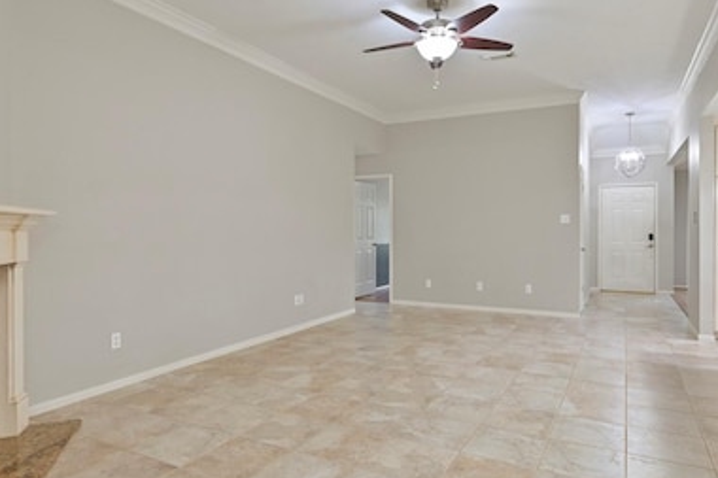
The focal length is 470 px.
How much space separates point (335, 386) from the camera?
3575mm

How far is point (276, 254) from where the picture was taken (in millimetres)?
5133

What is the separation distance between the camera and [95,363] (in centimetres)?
346

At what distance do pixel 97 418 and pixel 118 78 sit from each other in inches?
91.9

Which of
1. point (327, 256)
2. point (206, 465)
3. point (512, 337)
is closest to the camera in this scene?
point (206, 465)

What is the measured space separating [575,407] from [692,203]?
11.9 feet

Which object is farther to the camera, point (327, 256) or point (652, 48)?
point (327, 256)

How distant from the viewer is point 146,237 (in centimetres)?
377

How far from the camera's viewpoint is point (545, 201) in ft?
20.2

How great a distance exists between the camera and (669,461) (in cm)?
236

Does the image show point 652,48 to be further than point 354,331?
No

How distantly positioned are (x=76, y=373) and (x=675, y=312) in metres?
7.08

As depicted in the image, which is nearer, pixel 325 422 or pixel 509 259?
pixel 325 422

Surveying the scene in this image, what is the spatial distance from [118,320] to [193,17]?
8.13ft

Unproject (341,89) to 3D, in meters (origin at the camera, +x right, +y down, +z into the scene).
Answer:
(-0.20, -1.89, 5.90)

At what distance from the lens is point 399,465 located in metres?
2.39

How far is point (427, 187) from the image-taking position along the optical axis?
22.9ft

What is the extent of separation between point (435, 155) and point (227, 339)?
3991mm

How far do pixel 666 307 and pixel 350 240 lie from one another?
15.9 ft

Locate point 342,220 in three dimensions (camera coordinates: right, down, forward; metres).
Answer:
(-0.18, -0.26, 6.26)

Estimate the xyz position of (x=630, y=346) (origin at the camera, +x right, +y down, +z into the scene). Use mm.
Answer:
(2731, 1074, 4601)

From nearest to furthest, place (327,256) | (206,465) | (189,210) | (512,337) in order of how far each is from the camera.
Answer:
(206,465)
(189,210)
(512,337)
(327,256)

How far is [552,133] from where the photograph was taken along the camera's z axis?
6.05 meters
